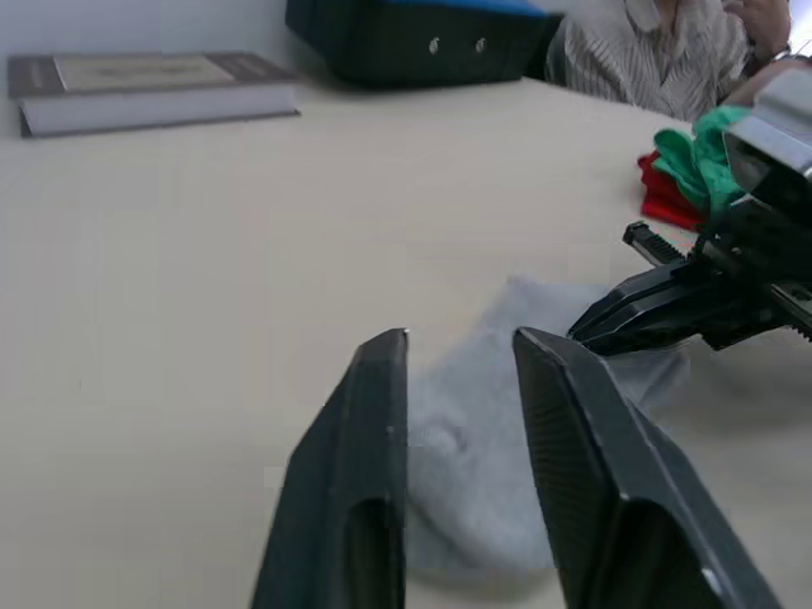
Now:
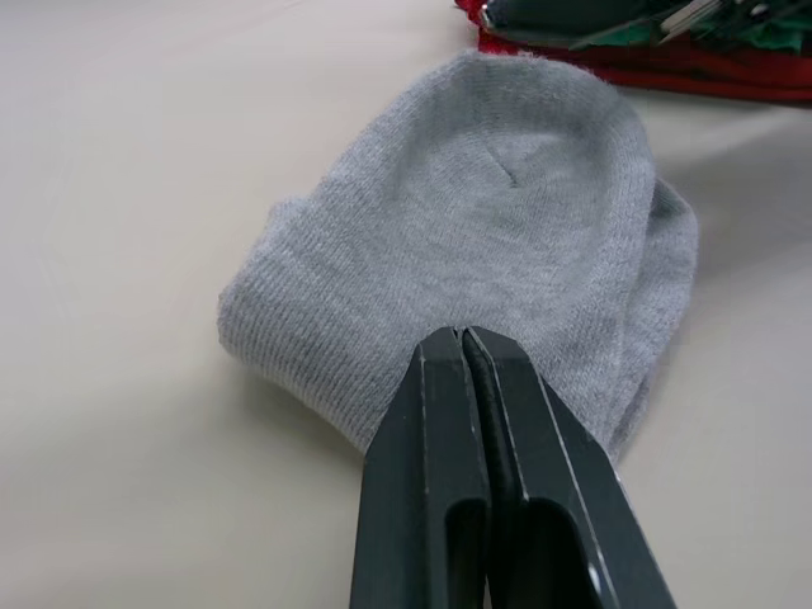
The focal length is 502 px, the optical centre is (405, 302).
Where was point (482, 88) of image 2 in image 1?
[631, 238]
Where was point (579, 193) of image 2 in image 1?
hidden
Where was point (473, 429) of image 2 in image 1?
on the gripper
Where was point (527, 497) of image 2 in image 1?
on the gripper
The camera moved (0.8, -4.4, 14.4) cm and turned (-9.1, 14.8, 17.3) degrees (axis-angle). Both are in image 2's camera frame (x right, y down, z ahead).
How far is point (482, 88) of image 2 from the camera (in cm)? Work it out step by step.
Same point in image 1: (631, 238)
Lens distortion: small
With the camera's turn undone = (631, 238) rotated by (9.1, -14.8, -17.3) degrees = (457, 119)
Disparity in y = 119 - 88 = 31 px
Pixels from centre = 119 - 302 = -183 px
Depth = (focal length * move down - pixels from centre * move ahead) / disparity = (502 * (-4.4) - (-183) * 14.4) / 31 = (-2208.8 - (-2635.2)) / 31 = 426.4 / 31 = 13.8 cm
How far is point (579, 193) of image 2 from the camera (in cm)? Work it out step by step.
Same point in image 1: hidden, so can't triangulate
Estimated depth ~ 13.6 cm
